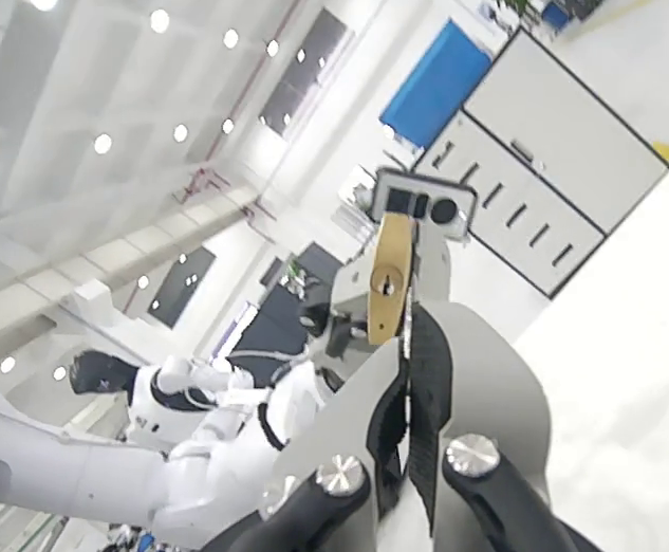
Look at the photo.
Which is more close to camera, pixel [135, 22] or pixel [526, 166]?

pixel [526, 166]

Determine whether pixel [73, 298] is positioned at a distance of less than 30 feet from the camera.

Yes

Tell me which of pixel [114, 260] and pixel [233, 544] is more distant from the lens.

pixel [114, 260]

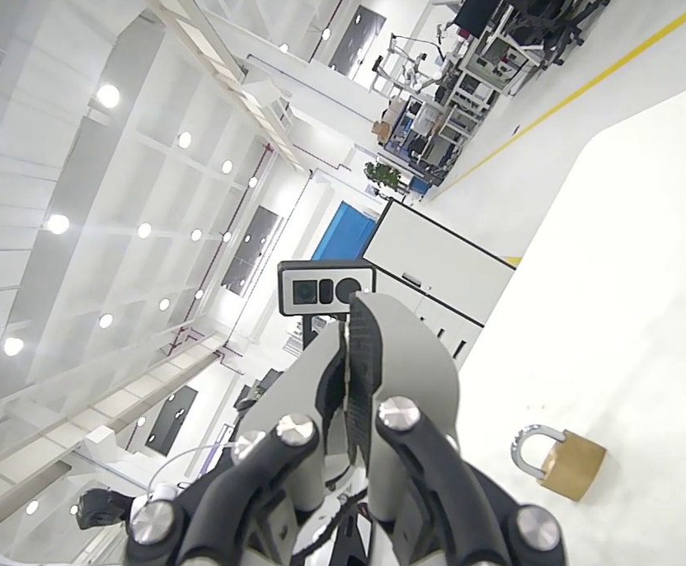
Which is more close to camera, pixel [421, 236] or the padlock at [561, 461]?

padlock at [561, 461]

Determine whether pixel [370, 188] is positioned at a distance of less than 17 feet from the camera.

No

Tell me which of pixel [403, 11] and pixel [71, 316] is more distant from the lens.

pixel [403, 11]

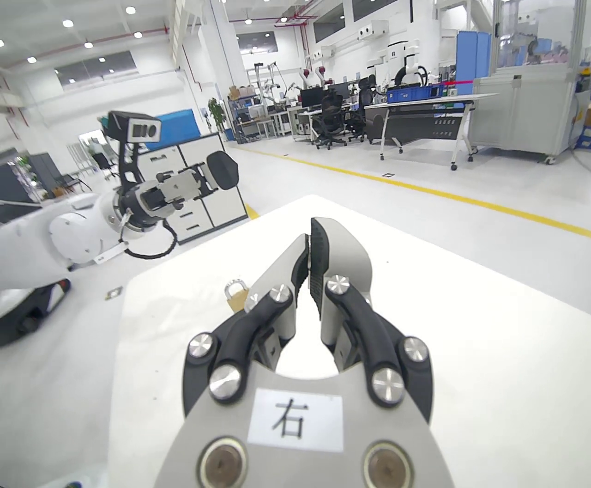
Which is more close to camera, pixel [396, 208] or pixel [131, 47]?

pixel [396, 208]

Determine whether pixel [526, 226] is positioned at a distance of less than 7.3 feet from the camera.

Yes

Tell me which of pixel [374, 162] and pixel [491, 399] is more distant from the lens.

pixel [374, 162]

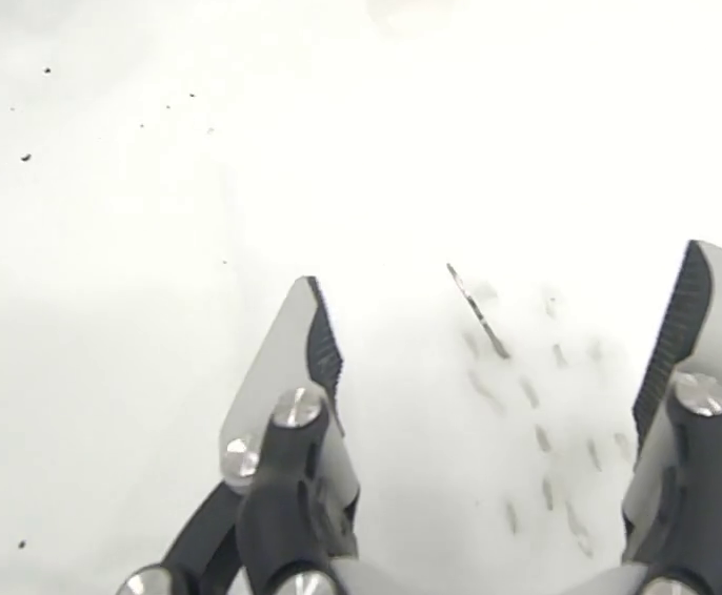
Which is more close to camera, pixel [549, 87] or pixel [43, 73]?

pixel [549, 87]

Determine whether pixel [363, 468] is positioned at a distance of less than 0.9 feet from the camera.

Yes

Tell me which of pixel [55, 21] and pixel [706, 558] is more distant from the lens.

pixel [55, 21]

